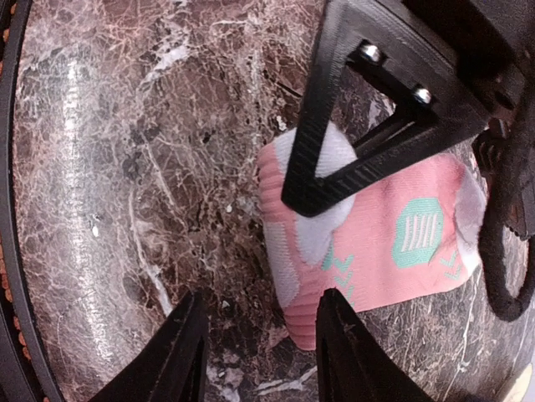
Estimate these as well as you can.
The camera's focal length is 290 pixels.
The pink sock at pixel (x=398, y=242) sideways from the fingers: how far, in centimetres? Roughly is fine.
=> About 8 centimetres right.
Moving forward 16 centimetres along where it's aimed, does the hand stay short of the pink sock? (Y/N)
=> N
